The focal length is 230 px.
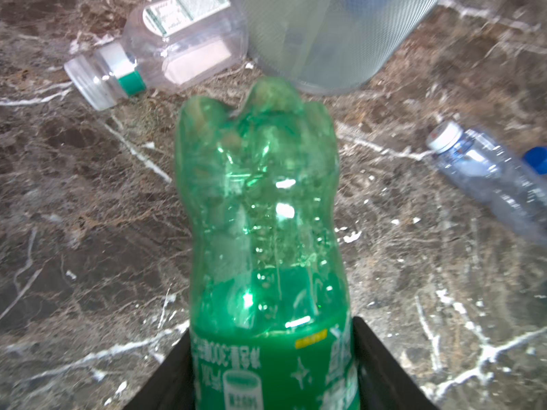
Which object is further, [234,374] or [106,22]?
[106,22]

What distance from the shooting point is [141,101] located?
0.24m

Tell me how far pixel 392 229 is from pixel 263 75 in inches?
8.95

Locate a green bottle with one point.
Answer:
(262, 213)

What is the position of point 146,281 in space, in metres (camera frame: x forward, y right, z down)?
(0.209, -0.113, 0.063)

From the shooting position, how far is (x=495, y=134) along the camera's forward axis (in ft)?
1.05

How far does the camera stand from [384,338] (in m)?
0.23

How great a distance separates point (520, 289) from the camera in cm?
27.5

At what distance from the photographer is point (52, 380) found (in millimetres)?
186

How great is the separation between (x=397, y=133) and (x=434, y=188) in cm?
8.0

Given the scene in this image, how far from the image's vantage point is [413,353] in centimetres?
23.8

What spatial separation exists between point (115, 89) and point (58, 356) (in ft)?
0.69

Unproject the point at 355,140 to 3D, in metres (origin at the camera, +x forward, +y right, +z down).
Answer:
(0.277, 0.100, -0.074)

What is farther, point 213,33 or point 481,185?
point 481,185

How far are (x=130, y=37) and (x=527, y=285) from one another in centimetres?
49.1

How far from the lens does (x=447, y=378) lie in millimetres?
238

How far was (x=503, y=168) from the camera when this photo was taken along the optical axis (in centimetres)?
24.4
